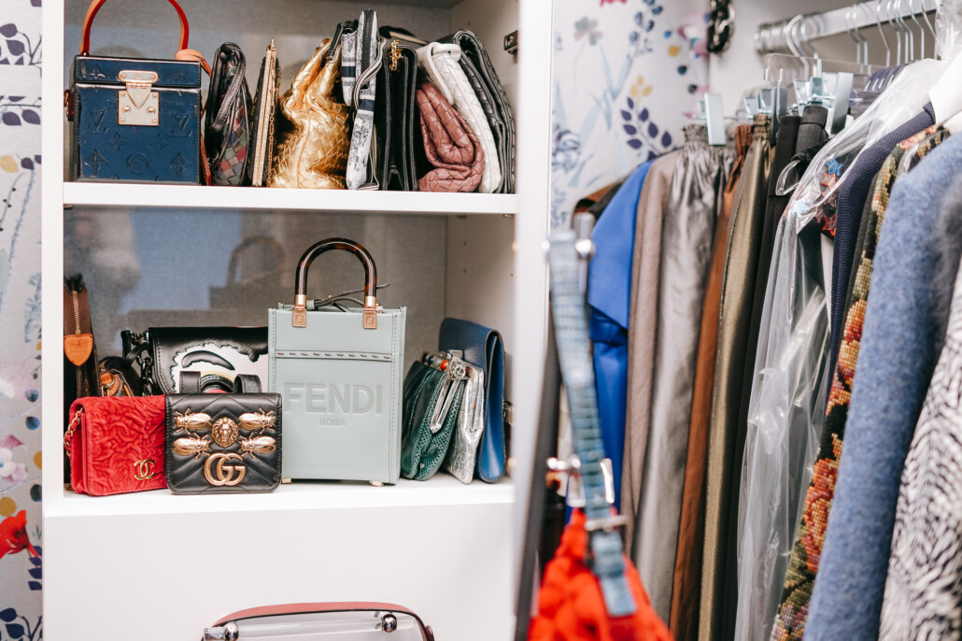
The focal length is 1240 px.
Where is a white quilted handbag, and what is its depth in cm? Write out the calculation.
Pixel: (461, 102)
Edges: (433, 42), (501, 183)
Apparent size = √((501 − 433)² + (183 − 42)²) = 157 px
Real size ≈ 18.8 cm
Distance = focal length × real size / apparent size = 1240 × 18.8 / 157 = 148.5 cm
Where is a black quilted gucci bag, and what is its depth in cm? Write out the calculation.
Pixel: (222, 439)
Edges: (164, 443), (280, 434)
Apparent size = √((280 − 164)² + (443 − 434)²) = 116 px
Real size ≈ 13.3 cm
Distance = focal length × real size / apparent size = 1240 × 13.3 / 116 = 142.2 cm
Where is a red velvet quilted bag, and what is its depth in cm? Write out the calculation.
Pixel: (116, 445)
Edges: (77, 491), (158, 395)
Apparent size = √((158 − 77)² + (491 − 395)²) = 126 px
Real size ≈ 14.2 cm
Distance = focal length × real size / apparent size = 1240 × 14.2 / 126 = 139.7 cm
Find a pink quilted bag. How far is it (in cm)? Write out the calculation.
Pixel: (447, 146)
Edges: (428, 83), (461, 191)
Apparent size = √((461 − 428)² + (191 − 83)²) = 113 px
Real size ≈ 13.7 cm
Distance = focal length × real size / apparent size = 1240 × 13.7 / 113 = 150.3 cm
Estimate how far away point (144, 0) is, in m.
1.707
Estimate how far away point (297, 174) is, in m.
1.484
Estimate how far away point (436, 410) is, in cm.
151.4
